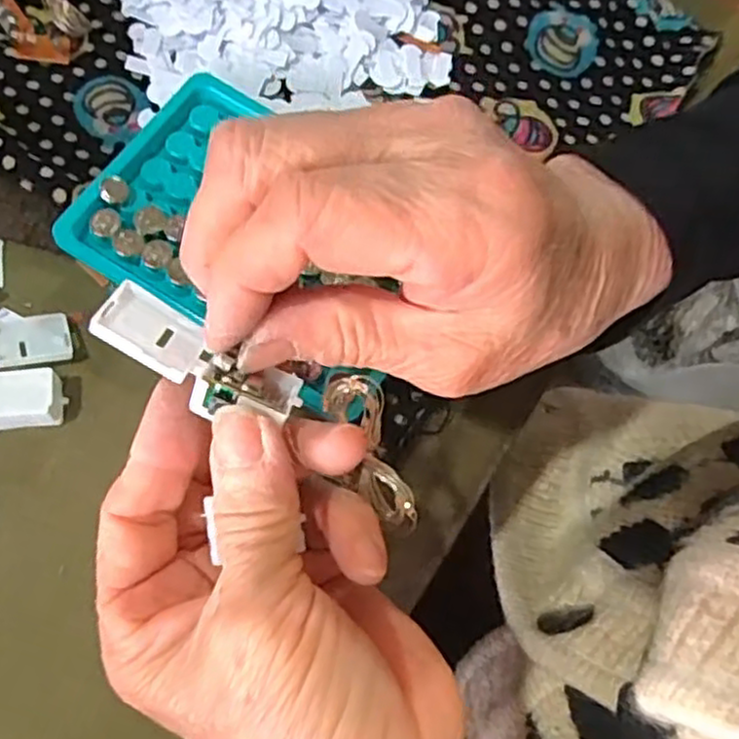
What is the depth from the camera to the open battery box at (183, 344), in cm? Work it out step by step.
Edge pixels: (97, 311), (287, 420)
True span across the line of sight ≈ 5.7 cm
Apparent span = sqrt((287 - 97)^2 + (420 - 311)^2) = 219 px
Focal length ≈ 730 px
Depth = focal length * true span / apparent span = 730 * 5.7 / 219 = 19.0 cm
